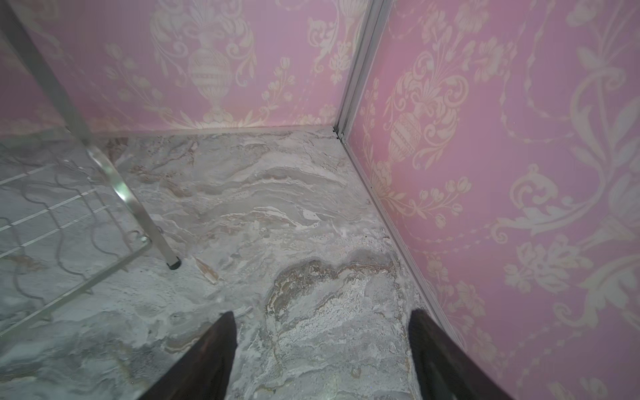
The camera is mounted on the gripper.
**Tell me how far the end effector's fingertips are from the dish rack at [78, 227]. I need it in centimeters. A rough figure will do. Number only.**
43

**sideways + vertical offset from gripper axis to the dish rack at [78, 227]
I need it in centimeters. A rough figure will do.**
left 36, down 10

